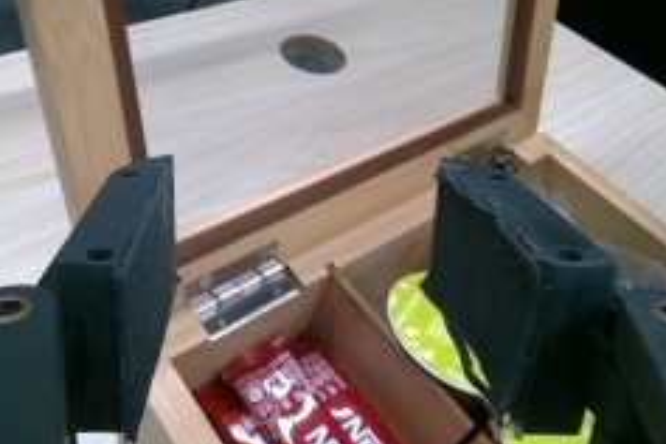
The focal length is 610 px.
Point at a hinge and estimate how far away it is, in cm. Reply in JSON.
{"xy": [243, 293], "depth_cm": 20.7}
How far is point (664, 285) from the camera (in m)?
0.240
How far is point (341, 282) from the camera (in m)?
0.215
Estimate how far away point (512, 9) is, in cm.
26.2
